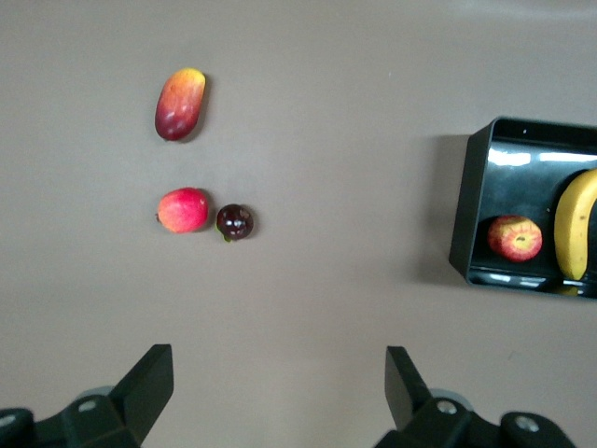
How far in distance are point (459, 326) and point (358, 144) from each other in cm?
36.1

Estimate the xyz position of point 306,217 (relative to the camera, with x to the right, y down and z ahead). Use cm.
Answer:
(0.8, -1.9, 62.3)

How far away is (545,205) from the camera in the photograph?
0.600 m

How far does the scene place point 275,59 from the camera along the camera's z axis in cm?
59.8

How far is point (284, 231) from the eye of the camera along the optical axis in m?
0.628

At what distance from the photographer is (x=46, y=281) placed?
66.5 centimetres

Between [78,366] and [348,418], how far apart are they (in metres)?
0.517

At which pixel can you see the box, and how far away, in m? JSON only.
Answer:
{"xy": [471, 215], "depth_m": 0.535}

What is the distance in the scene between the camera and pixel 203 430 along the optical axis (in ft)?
2.230

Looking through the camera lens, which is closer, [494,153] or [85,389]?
[494,153]

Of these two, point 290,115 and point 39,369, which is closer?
point 290,115

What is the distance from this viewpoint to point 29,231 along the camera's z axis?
656 millimetres

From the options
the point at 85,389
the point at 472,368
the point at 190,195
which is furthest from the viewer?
the point at 85,389

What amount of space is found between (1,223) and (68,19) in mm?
382

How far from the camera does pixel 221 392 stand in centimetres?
66.9

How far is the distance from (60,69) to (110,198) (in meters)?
0.236

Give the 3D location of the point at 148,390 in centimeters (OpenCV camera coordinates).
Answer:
(-5.4, 5.8, 12.8)

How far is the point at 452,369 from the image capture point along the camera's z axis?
638 millimetres
